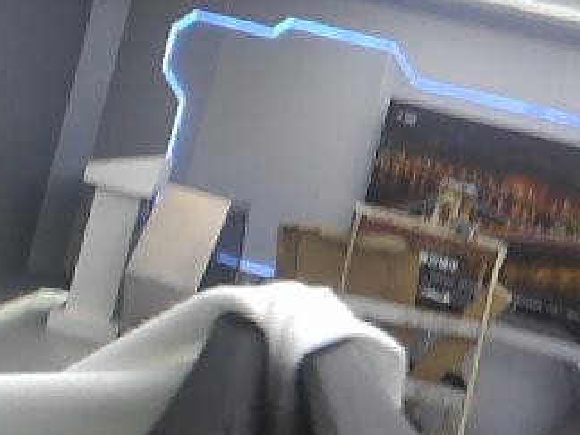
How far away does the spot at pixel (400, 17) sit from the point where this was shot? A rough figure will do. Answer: 561 centimetres
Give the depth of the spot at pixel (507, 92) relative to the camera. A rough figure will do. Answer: 541 centimetres
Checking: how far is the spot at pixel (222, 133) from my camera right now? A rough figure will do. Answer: 589 centimetres
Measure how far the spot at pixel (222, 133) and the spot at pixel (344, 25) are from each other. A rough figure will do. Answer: 108 centimetres
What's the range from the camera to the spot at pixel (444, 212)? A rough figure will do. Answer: 543 centimetres
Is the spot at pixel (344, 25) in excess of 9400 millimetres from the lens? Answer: no
